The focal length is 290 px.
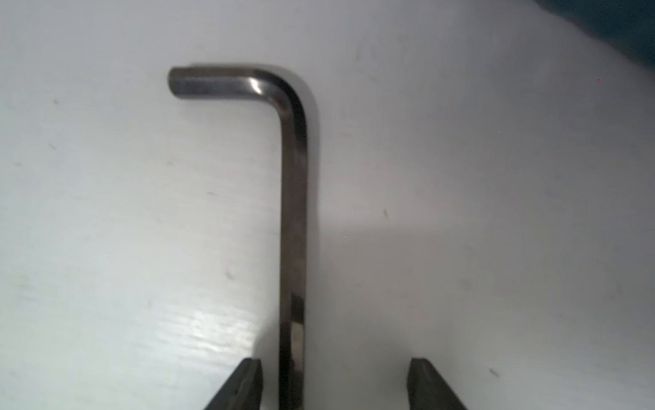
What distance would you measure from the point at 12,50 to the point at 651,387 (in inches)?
9.07

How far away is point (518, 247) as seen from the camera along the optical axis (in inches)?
3.70

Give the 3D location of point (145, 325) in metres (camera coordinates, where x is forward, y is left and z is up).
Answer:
(0.094, 0.059, -0.037)

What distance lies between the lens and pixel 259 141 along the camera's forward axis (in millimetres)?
92

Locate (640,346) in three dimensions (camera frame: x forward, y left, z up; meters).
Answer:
(0.096, -0.106, -0.045)

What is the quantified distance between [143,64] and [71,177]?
0.040 m

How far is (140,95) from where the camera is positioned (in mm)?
90

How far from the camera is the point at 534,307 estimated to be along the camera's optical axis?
95 mm

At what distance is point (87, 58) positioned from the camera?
3.51 inches

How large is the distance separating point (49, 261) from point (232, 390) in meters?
0.071

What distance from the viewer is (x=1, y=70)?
8.9cm

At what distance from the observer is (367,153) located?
92 millimetres

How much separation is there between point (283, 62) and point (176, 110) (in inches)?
1.43

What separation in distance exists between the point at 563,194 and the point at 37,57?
170mm

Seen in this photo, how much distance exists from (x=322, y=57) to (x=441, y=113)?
4.1 cm

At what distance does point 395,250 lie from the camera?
94mm

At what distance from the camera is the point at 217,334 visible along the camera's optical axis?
95mm

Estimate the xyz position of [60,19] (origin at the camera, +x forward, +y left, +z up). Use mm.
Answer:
(89, 81, 52)
